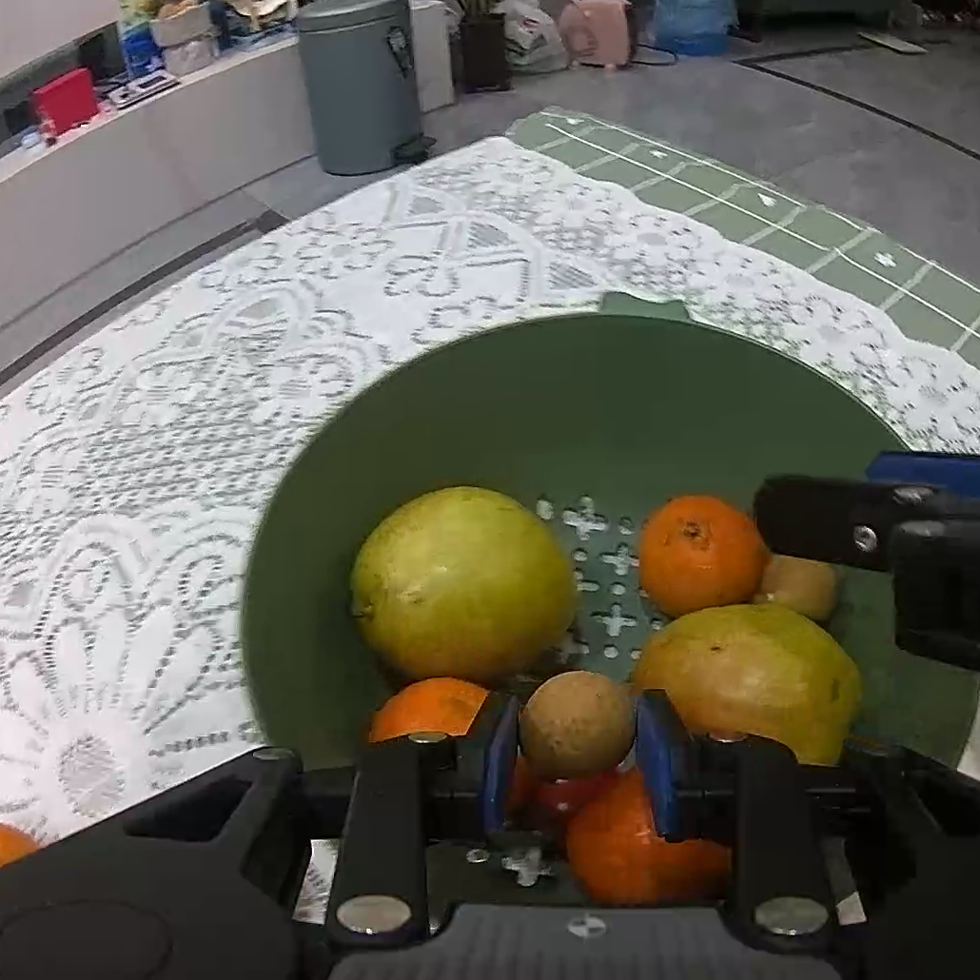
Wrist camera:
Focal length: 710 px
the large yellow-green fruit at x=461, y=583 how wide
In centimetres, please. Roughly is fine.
7 cm
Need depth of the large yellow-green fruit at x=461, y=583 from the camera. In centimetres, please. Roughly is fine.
20 cm
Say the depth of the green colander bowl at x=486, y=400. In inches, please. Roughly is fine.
10 in
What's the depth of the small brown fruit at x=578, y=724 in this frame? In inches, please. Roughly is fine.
6 in
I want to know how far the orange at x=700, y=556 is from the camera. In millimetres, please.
233 mm
